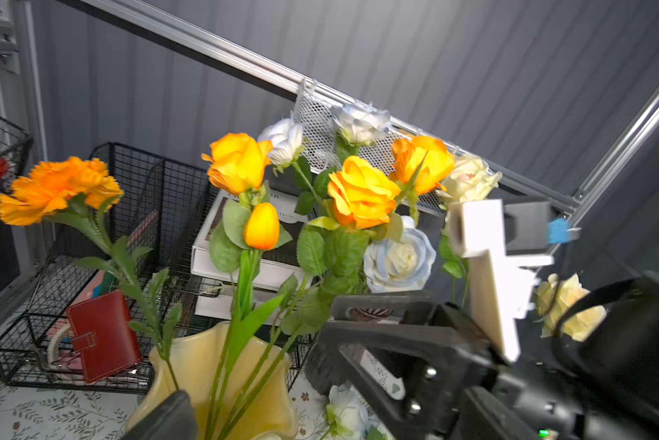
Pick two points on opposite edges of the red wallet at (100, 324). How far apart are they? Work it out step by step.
Physical size ≈ 10.7 cm
Opposite edges: (91, 297), (116, 373)
Size in the image = sqrt((116 - 91)^2 + (373 - 297)^2) = 80 px
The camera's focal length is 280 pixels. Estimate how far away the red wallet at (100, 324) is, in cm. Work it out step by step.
Distance from the camera = focal length * physical size / size in the image = 280 * 10.7 / 80 = 37.5 cm
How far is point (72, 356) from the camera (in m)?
0.41
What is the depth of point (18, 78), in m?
0.44
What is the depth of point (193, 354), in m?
0.29
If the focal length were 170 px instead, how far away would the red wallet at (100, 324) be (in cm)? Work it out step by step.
Distance from the camera = focal length * physical size / size in the image = 170 * 10.7 / 80 = 22.7 cm
